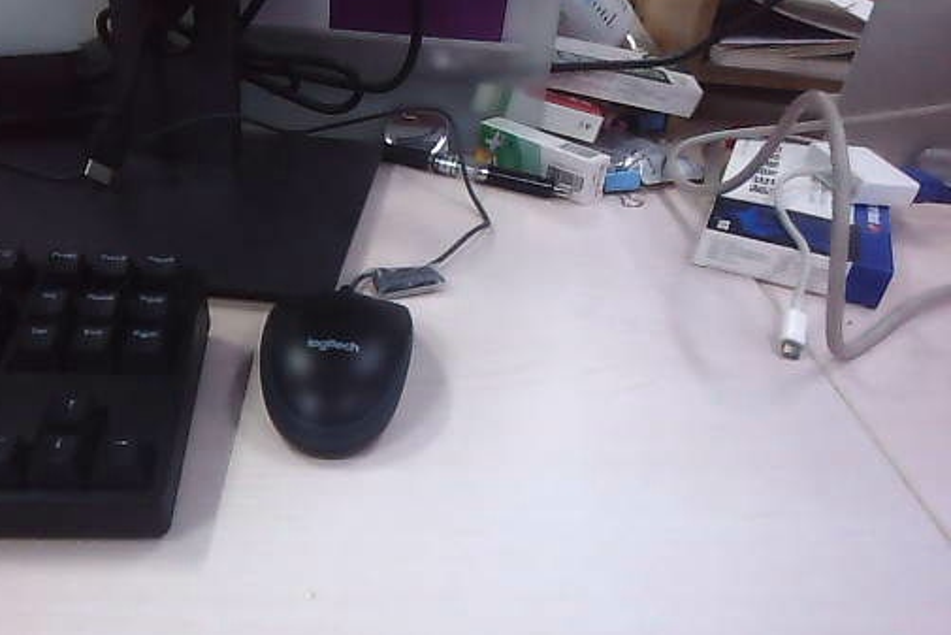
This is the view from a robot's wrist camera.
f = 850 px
**To pick up the mouse, how wide is it across, in mm? Tell me briefly.**
Width-wise, the mouse comes in at 58 millimetres.

**I want to know how far the mouse is from the camera. In mm, please. Tell me briefly.**
The mouse lies at roughly 321 millimetres from the camera.

